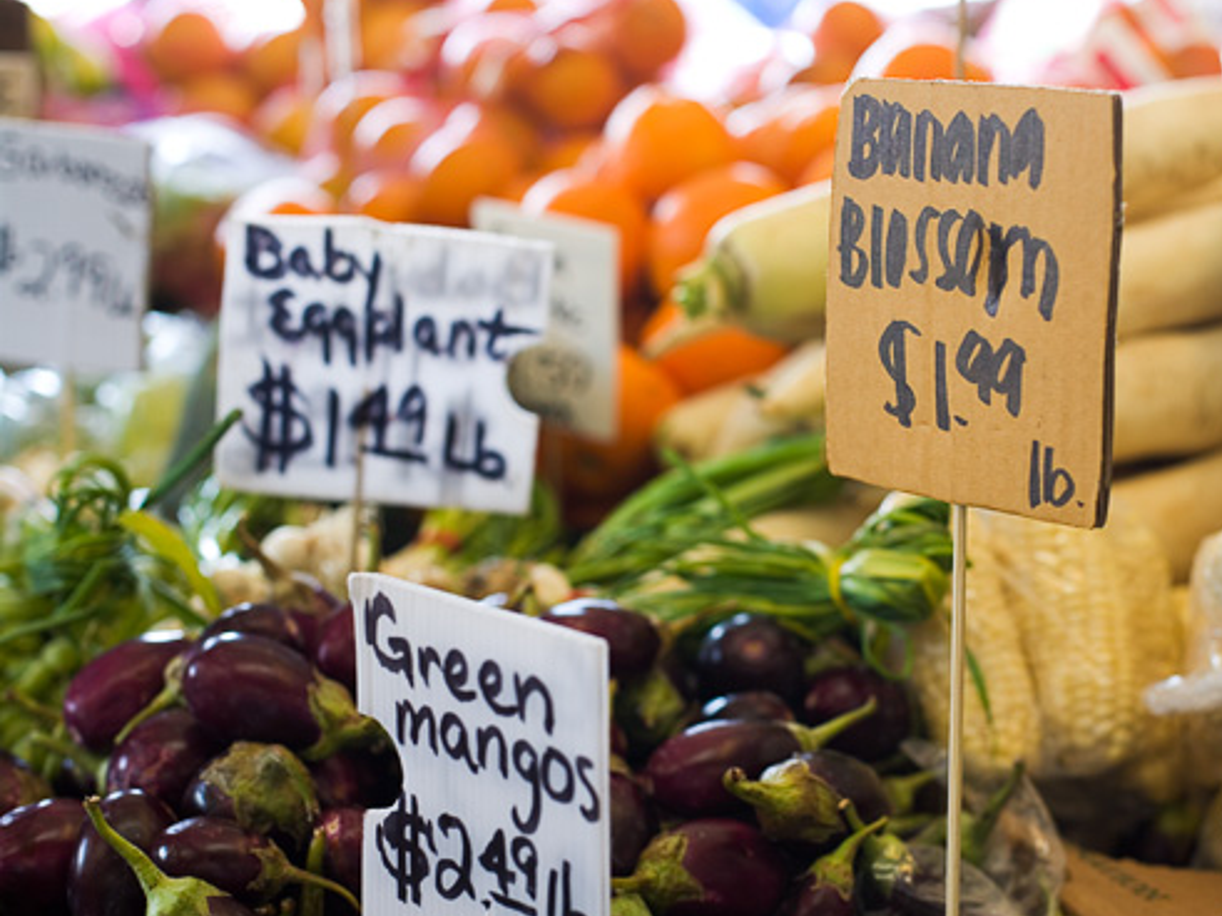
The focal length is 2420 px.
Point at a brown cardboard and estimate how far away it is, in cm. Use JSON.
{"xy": [964, 319], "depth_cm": 104.7}
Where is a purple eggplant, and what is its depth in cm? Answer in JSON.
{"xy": [725, 752], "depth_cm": 114.2}
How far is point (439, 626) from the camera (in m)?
1.000
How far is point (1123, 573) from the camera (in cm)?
137.7
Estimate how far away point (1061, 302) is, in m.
1.016
